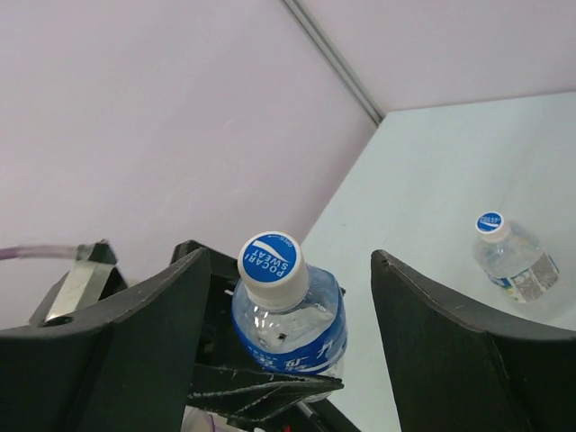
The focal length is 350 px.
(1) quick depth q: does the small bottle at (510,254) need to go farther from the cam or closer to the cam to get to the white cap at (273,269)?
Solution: closer
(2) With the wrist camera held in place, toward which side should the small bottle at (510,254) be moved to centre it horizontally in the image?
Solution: left
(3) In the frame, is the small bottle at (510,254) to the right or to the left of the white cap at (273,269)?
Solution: right
